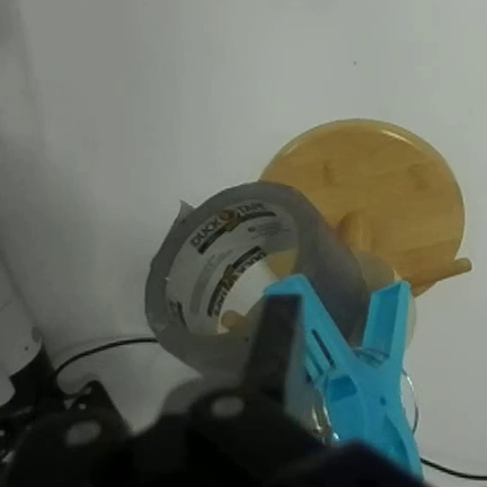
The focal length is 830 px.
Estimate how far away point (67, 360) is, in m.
0.703
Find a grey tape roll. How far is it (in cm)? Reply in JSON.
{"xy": [256, 222], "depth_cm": 43.2}
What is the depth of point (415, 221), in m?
0.629
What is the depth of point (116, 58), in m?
0.600
